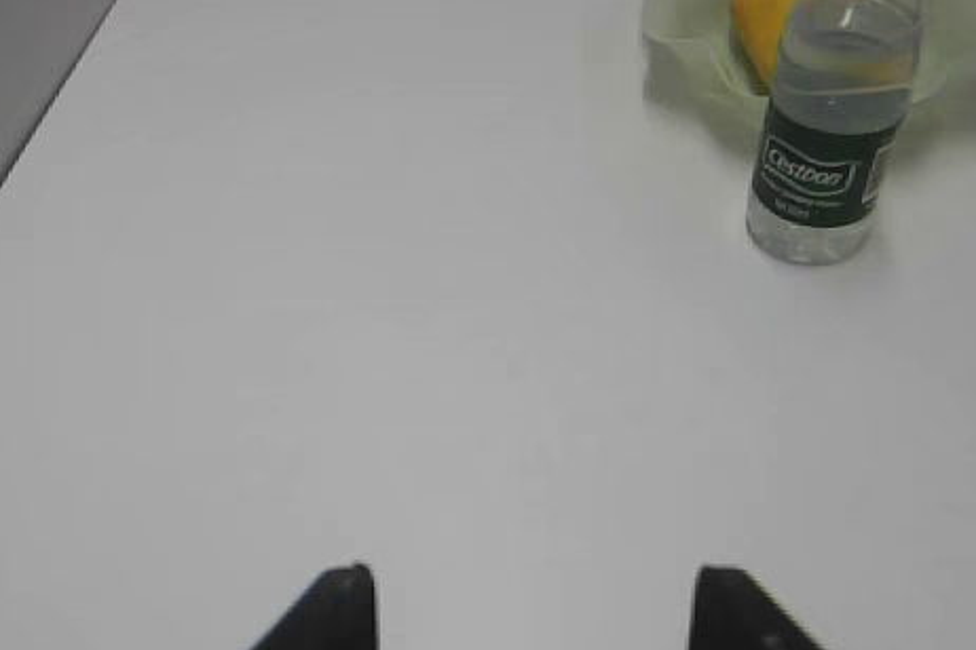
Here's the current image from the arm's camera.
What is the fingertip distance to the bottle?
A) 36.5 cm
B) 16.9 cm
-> A
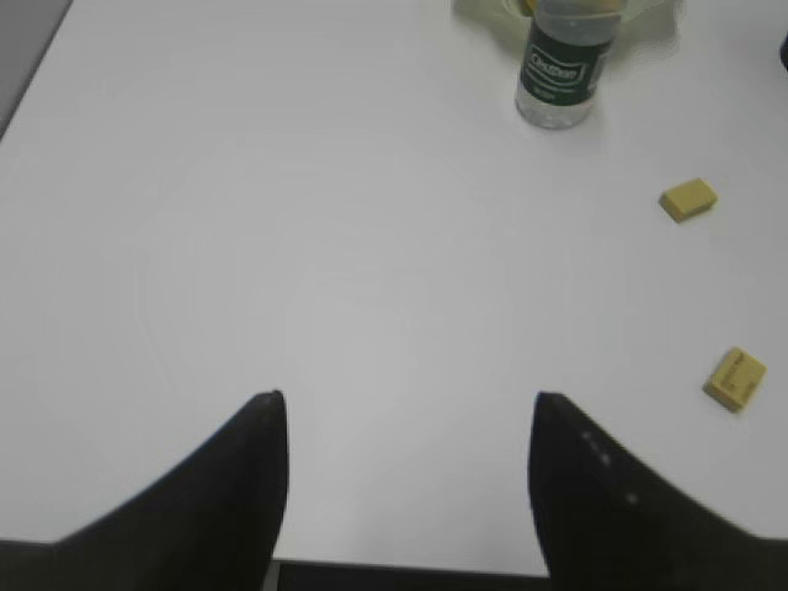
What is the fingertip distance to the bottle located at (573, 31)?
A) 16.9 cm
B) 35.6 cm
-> B
